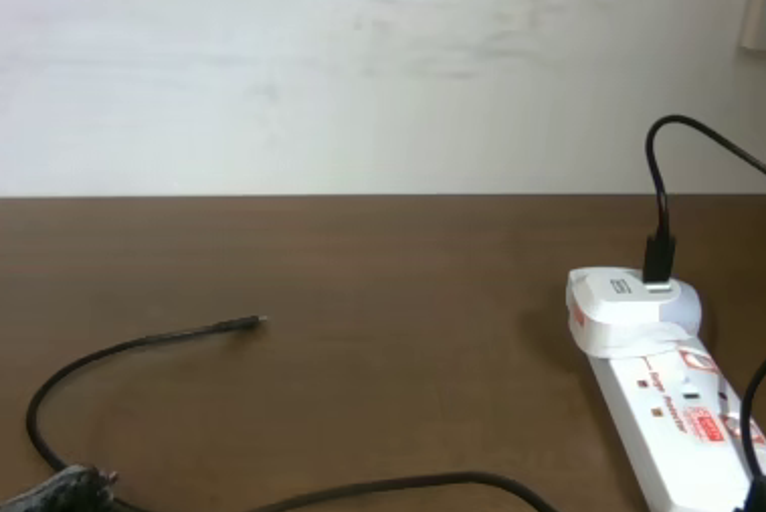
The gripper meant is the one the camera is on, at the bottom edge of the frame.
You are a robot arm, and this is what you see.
claw tip to the white adapter seen at (635,322) distance: 11.3 in
